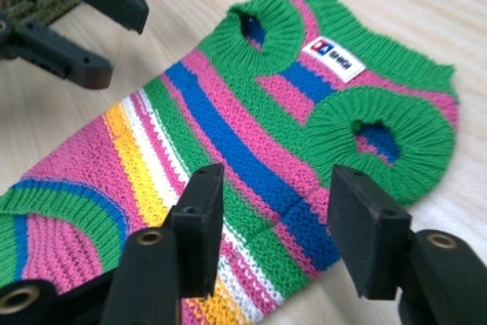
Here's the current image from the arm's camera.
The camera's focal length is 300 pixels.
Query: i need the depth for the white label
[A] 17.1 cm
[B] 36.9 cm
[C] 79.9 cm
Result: A
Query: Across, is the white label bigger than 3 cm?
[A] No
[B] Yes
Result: A
